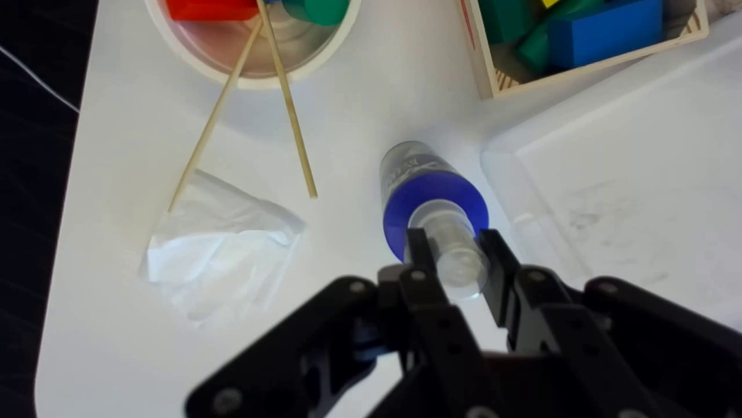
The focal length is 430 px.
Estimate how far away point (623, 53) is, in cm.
28.1
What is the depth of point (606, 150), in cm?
33.0
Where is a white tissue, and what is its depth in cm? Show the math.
Pixel: (225, 238)
Endpoints: (156, 227), (278, 283)
Span in the image = sqrt((278 - 156)**2 + (283 - 227)**2) = 134 px
Physical span ~ 11.2 cm
Distance = focal length * physical span / span in the image = 430 * 11.2 / 134 = 35.9 cm
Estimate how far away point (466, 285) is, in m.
0.16
